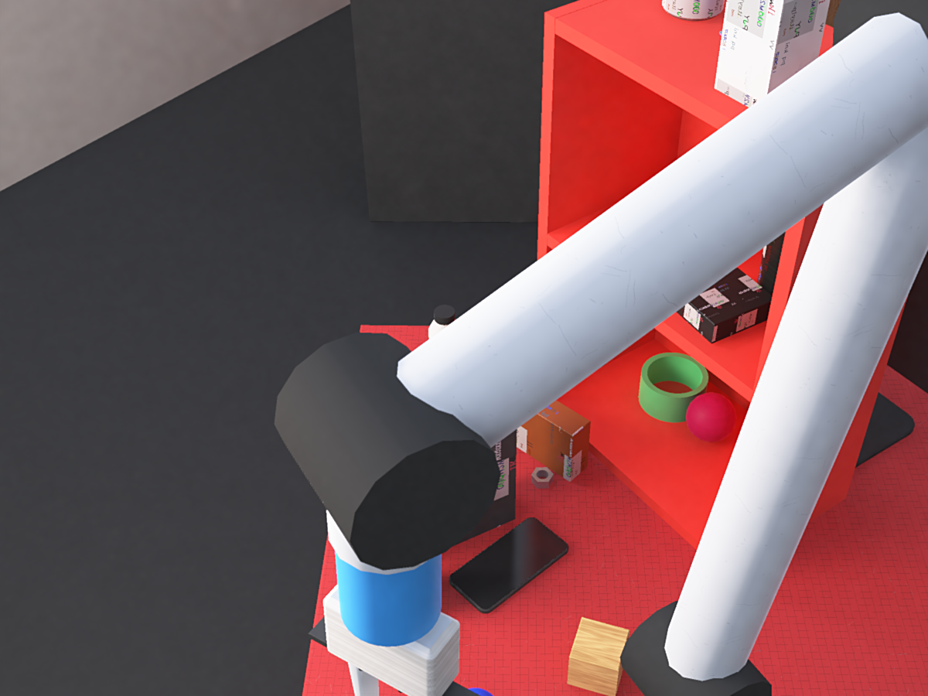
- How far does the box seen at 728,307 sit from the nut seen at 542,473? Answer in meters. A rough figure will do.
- It's about 0.4 m.
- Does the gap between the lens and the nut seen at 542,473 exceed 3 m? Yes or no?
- No
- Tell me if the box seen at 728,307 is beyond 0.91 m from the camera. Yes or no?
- Yes
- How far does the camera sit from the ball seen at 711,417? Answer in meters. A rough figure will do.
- About 1.5 m.
